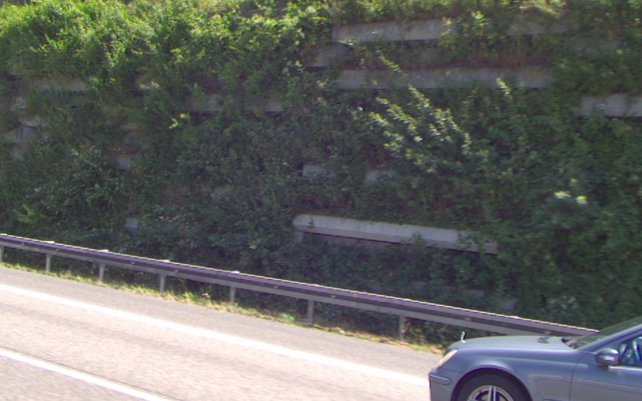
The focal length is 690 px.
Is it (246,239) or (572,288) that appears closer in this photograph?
(572,288)

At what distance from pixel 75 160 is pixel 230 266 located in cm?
741

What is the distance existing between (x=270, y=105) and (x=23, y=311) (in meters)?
10.3

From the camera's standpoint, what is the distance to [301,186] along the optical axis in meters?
17.7

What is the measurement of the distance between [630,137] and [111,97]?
15.0m

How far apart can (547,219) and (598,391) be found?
9023 mm

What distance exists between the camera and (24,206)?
22146mm

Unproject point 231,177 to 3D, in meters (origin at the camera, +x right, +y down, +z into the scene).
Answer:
(-2.43, -0.59, 18.70)

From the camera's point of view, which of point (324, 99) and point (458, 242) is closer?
point (458, 242)

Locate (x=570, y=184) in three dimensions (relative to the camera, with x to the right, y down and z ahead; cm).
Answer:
(514, -31, 1466)

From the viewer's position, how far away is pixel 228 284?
47.8ft

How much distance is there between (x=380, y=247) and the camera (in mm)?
17429

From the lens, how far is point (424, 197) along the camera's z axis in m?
16.0

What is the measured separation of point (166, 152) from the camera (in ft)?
66.7

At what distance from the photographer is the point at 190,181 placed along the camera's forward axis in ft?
64.0

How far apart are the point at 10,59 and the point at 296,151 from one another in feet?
43.0

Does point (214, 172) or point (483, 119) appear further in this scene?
point (214, 172)

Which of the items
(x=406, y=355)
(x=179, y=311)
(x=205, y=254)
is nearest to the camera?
(x=406, y=355)

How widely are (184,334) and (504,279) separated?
7.77 meters

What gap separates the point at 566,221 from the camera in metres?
13.9

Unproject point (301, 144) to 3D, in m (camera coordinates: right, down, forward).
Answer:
(-0.51, -1.40, 18.08)

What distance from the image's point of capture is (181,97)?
20.5m

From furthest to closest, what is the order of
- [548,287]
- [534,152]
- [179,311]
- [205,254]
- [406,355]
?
[205,254] → [534,152] → [548,287] → [179,311] → [406,355]
